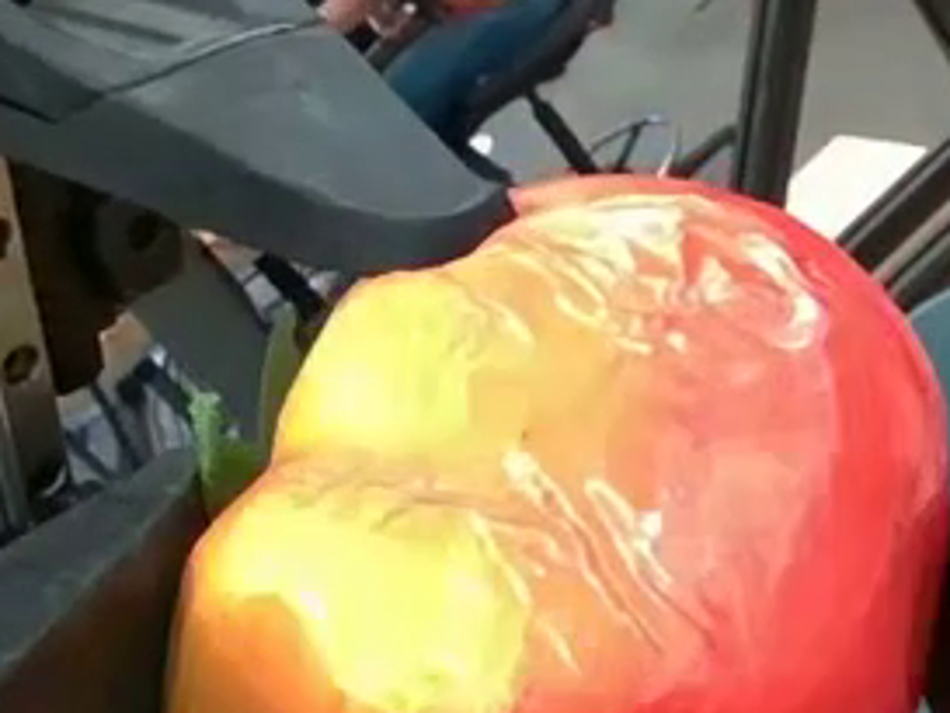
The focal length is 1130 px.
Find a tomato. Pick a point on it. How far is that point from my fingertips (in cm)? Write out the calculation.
Where the fingertips would meet: at (554, 509), depth ≈ 11.0 cm
Tomato: at (582, 582), depth ≈ 7.9 cm
Forward = object depth - fingertip depth = 7.9 - 11.0 = -3.1 cm
Right of the fingertips ≈ -0.1 cm
Down from the fingertips ≈ 0.0 cm
Straight-line distance = √(forward² + right² + down²) = √((-3.1)² + (-0.1)² + 0.0²) = 3.1 cm
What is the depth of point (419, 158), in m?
0.104
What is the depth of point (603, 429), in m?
0.086
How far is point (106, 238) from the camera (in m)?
0.166
